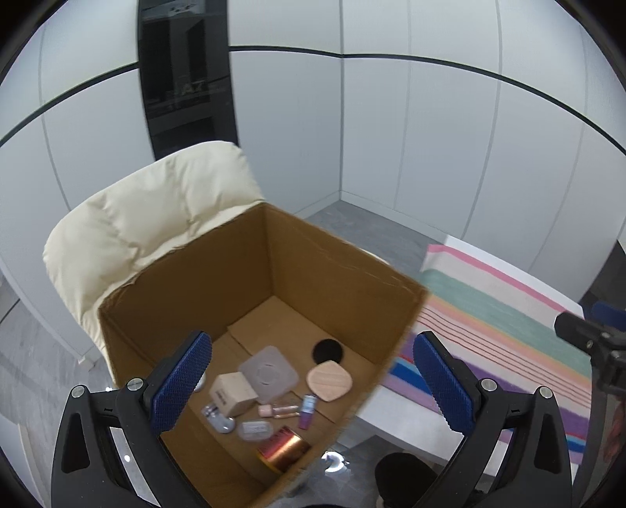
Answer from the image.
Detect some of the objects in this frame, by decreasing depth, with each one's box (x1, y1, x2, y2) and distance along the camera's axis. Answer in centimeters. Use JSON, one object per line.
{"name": "brown cardboard box", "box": [99, 203, 426, 508], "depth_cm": 44.6}
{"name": "black round lid", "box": [312, 338, 344, 364], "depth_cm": 40.1}
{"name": "clear plastic container", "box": [238, 346, 299, 404], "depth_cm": 34.4}
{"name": "clear glass bottle", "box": [258, 404, 300, 419], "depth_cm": 31.3}
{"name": "pink lip gloss tube", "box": [298, 395, 317, 430], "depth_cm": 30.9}
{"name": "clear plastic container", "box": [237, 420, 274, 442], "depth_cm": 28.4}
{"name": "small white box", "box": [209, 372, 258, 417], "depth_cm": 28.3}
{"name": "copper wire spool", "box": [257, 426, 311, 474], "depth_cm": 23.9}

